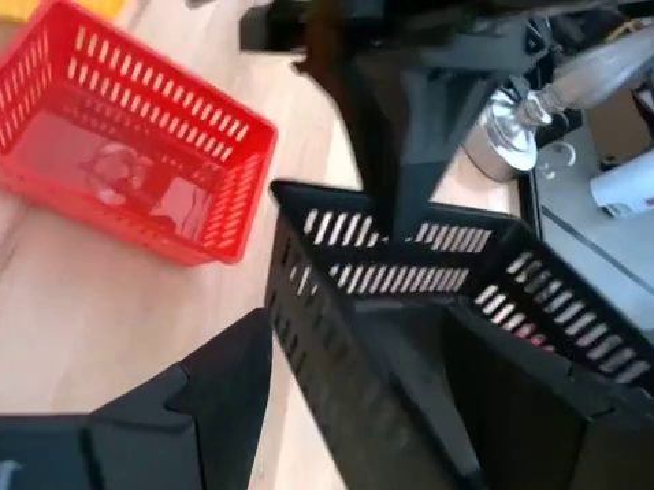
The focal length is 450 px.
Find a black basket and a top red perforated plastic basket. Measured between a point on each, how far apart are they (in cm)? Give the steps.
Black basket: pixel (474, 258), depth ≈ 23.3 cm
Top red perforated plastic basket: pixel (90, 127), depth ≈ 29.2 cm
Gap across the image ≈ 24.6 cm
Depth gap = 29.2 − 23.3 = 5.9 cm
Total distance = √(gap across the image² + depth gap²) = √(24.6² + 5.9²) = 25.3 cm
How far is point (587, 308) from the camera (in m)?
0.200
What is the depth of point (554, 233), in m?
2.470
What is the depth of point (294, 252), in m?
0.141
